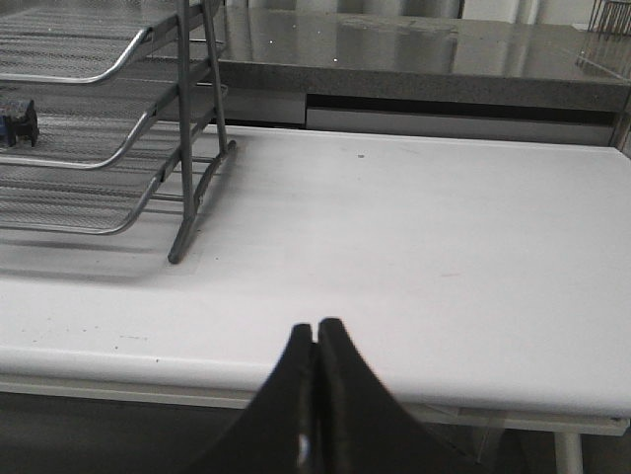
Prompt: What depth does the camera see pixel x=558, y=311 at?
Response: 400 mm

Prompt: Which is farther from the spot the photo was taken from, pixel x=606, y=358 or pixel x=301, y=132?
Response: pixel x=301, y=132

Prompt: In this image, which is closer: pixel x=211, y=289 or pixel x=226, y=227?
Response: pixel x=211, y=289

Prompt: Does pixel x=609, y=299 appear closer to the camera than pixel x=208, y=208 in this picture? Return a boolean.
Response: true

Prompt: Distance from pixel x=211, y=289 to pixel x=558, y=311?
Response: 286 mm

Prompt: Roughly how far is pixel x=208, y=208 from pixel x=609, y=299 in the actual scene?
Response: 386 mm

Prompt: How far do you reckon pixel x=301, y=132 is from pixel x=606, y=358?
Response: 490 mm

